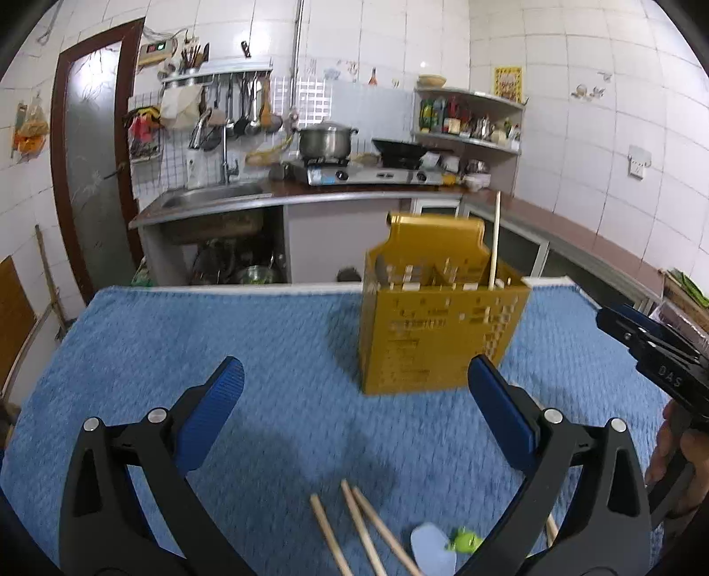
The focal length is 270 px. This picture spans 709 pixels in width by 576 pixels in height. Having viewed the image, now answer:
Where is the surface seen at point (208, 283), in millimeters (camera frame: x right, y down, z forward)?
(-785, 7, 1338)

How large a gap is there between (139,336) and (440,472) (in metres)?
0.41

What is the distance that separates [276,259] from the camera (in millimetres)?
1308

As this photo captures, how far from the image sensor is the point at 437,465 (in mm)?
196

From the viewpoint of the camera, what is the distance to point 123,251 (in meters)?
1.23

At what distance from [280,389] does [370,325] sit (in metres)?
0.12

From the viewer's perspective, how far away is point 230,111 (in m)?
1.10

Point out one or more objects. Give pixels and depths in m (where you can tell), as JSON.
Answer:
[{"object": "blue towel", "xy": [177, 346], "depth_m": 0.297}, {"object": "yellow utensil holder", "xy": [443, 328], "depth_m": 0.227}, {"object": "pale spoon", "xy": [432, 550]}]

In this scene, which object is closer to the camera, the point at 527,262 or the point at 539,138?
the point at 527,262

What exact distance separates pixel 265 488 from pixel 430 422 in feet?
0.55

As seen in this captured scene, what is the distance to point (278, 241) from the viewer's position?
1171mm

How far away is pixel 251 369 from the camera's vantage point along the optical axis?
0.931 ft

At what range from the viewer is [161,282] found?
932 mm

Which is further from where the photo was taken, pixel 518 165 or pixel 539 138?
pixel 518 165

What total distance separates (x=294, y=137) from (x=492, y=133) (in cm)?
121.2

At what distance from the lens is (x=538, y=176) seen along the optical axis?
134.8 centimetres

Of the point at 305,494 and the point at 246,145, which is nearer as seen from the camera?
the point at 305,494

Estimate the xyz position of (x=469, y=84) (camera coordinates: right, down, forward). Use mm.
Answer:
(911, -1560, 1601)
